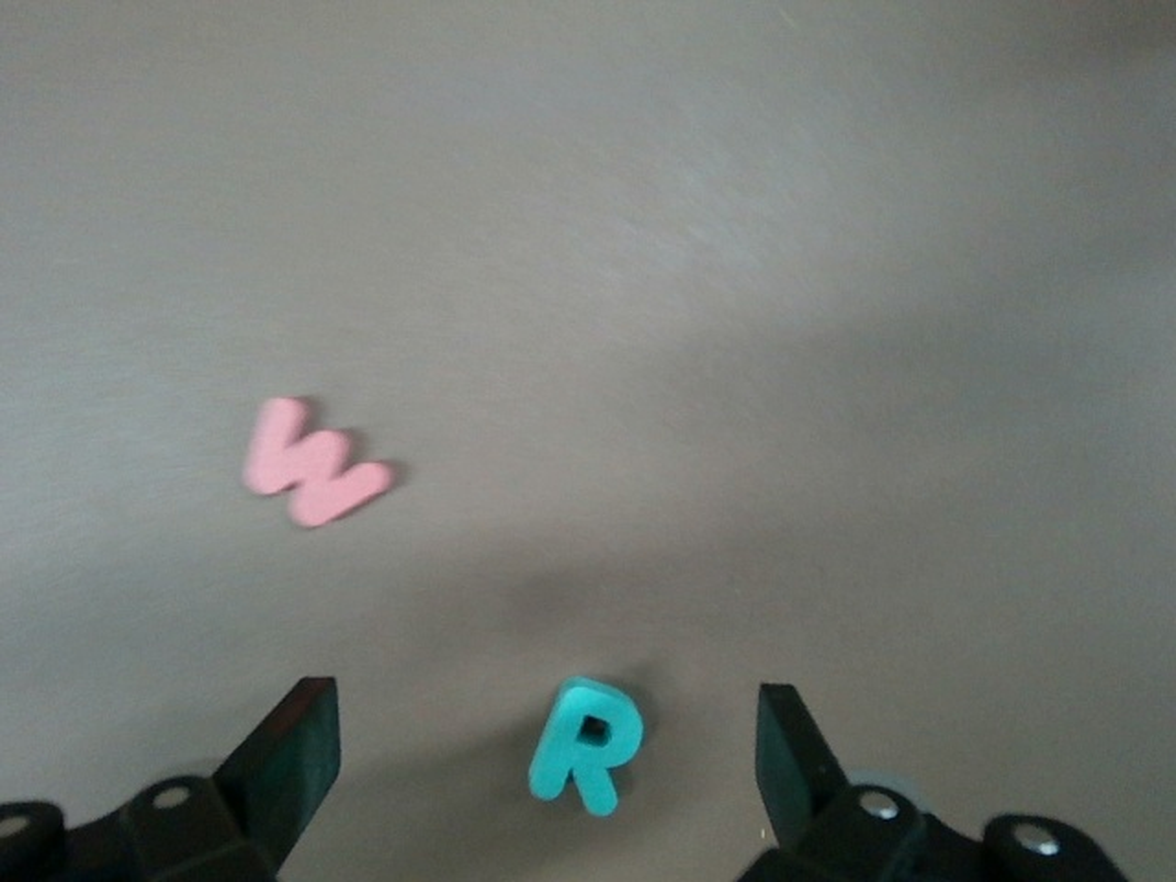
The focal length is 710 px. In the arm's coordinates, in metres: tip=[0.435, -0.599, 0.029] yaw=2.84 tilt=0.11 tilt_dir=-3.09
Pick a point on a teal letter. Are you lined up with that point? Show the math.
Teal letter: at (594, 730)
Spot straight below the gripper: (543, 663)
Gap right in the image: about 0.014 m
Gap up in the image: about -0.020 m
Image right, in the arm's axes = (cos(yaw), sin(yaw)) = (cos(2.84), sin(2.84)) = (-0.955, 0.297)
Image up, in the arm's axes = (-sin(yaw), cos(yaw)) = (-0.297, -0.955)
Move = gap right * image right + gap up * image up = 0.014 * (-0.955, 0.297) + (-0.020) * (-0.297, -0.955) = (-0.007, 0.023) m
New position = tip + move = (0.435, -0.599) + (-0.007, 0.023) = (0.428, -0.576) m
Length of the move = sqrt((-0.007)^2 + 0.023^2) = 0.024 m
Lined up (within 0.02 m)? 0.024 >= 0.02, so no
